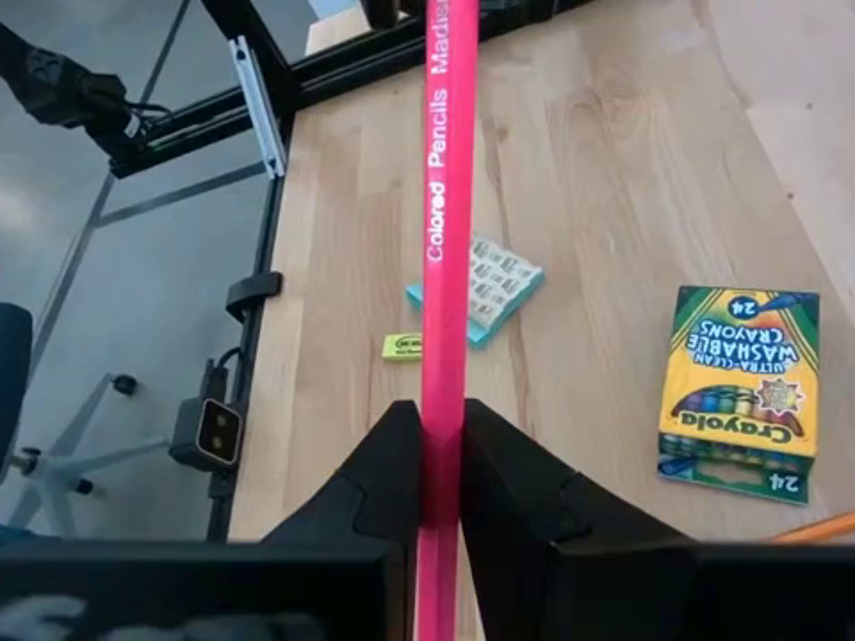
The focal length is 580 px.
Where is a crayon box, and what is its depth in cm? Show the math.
Position in the image: (740, 389)
Edge pixels: (733, 490), (751, 291)
Span in pixels = √((751 - 733)² + (490 - 291)²) = 200 px
True span ≈ 11.3 cm
Distance = focal length · true span / span in pixels = 580 · 11.3 / 200 = 32.8 cm
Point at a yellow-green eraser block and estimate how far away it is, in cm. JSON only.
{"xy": [403, 344], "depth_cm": 44.4}
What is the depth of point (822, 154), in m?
0.389
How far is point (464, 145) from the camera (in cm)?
8.4
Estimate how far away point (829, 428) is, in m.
0.307
